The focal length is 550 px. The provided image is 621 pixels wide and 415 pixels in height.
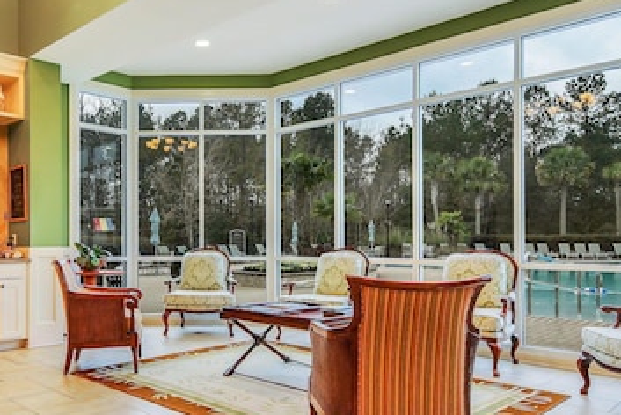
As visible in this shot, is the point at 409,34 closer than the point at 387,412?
No

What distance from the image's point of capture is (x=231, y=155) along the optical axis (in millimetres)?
7495

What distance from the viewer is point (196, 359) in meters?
4.92

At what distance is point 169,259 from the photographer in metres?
7.16

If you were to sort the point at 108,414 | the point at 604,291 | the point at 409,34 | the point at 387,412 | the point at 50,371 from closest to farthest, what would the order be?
1. the point at 387,412
2. the point at 108,414
3. the point at 50,371
4. the point at 604,291
5. the point at 409,34

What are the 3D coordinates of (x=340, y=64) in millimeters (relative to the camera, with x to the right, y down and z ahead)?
(314, -1741, 7016)

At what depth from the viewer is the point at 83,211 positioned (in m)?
6.49

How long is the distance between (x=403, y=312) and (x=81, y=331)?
9.79ft

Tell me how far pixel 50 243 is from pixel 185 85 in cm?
302

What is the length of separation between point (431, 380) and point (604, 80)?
13.3ft

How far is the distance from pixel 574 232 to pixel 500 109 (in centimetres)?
139

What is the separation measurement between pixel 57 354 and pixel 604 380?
4803 mm

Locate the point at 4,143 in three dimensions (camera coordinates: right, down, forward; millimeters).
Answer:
(-3389, -723, 5629)

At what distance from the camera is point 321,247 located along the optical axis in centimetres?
718

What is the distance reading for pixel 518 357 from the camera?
5.59m

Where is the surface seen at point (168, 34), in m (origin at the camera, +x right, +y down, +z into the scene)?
(-1.32, -1.59, 4.98)

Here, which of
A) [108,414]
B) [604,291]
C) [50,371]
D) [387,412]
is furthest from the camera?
[604,291]

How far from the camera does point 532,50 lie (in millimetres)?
5853

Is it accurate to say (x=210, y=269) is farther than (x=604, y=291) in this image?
Yes

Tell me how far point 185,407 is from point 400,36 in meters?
4.75

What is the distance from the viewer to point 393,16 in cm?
592

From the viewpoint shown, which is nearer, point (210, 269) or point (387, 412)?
point (387, 412)

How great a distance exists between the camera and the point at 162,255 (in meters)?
7.14
